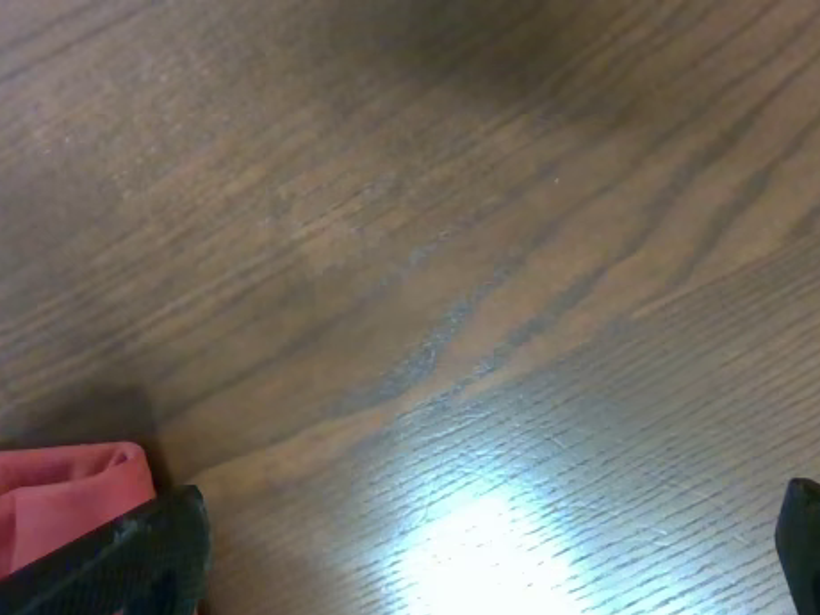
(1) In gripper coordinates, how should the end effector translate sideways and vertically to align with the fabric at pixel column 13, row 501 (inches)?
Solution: Left: 7.5 in, down: 3.6 in.
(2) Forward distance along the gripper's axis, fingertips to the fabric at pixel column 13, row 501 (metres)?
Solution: 0.105 m.
